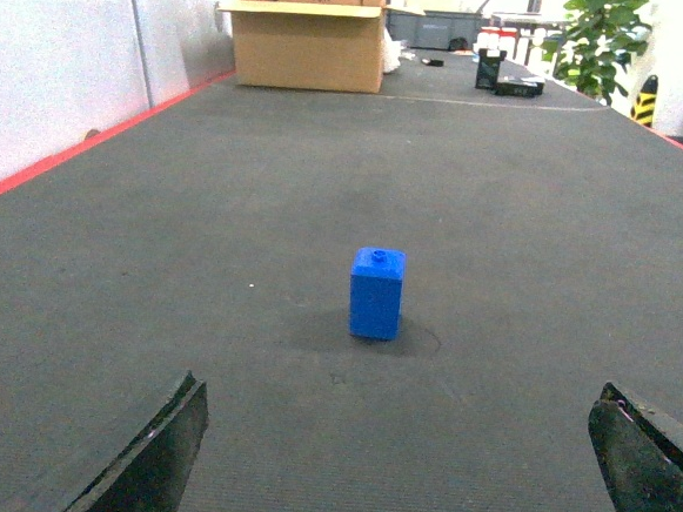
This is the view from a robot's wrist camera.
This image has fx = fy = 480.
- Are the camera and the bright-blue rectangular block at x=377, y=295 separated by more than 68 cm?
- No.
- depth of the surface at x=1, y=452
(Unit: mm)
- It's about 330 mm away.
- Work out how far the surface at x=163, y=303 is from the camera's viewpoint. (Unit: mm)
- About 484 mm from the camera.
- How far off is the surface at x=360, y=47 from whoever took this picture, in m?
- 1.444 m, roughly.
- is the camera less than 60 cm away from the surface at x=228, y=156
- No.
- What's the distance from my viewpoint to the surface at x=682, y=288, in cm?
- 52.6 cm.
